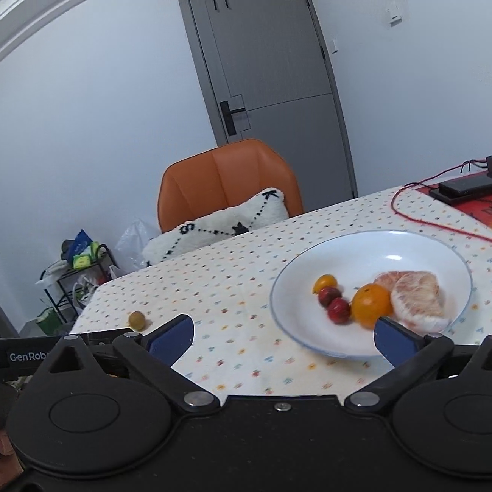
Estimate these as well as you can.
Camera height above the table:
0.21 metres.
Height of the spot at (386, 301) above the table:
0.03 metres.
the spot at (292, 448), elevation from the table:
0.16 metres.
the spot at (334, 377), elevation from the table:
0.00 metres.
